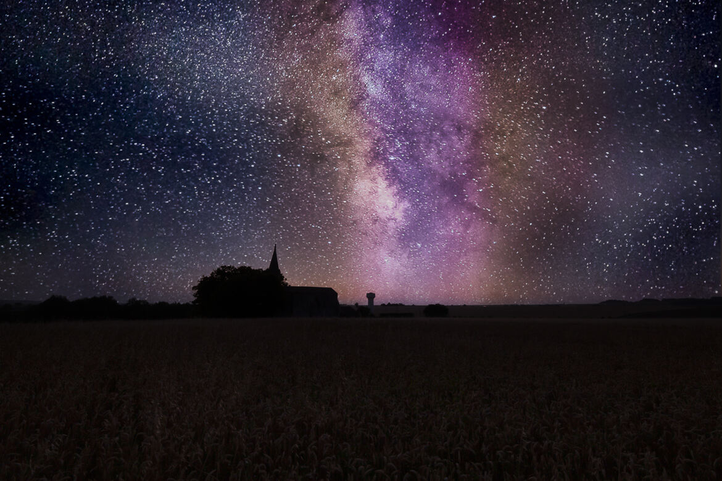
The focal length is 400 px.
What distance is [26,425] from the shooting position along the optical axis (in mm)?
4773

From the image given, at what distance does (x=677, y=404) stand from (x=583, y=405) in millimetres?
1339

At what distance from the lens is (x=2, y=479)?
3432 mm

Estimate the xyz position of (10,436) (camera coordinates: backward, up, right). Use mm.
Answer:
(-4066, -2013, -3593)

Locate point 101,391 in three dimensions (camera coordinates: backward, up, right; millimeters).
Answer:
(-6781, -2577, -4431)

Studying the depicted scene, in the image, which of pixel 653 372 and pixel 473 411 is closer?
pixel 473 411

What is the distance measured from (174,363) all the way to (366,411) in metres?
6.50

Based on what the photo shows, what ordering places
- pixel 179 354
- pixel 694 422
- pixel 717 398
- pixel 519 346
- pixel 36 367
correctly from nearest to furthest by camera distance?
pixel 694 422 < pixel 717 398 < pixel 36 367 < pixel 179 354 < pixel 519 346

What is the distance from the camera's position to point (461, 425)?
4.80 meters

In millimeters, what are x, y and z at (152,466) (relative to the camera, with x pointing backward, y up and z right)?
(-3633, -2069, -1911)

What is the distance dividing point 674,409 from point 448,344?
1020 cm

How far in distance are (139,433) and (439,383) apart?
16.6ft

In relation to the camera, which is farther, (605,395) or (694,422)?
(605,395)

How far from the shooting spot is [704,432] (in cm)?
495

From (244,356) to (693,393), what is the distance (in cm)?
1051

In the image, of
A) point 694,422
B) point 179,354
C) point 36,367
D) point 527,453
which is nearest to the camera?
point 527,453

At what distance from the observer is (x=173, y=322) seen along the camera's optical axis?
27703mm

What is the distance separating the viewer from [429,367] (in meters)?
9.55

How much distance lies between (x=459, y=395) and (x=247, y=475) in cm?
395

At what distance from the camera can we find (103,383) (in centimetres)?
751

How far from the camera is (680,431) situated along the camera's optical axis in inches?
185

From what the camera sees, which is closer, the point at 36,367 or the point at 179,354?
the point at 36,367

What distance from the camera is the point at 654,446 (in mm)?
4555
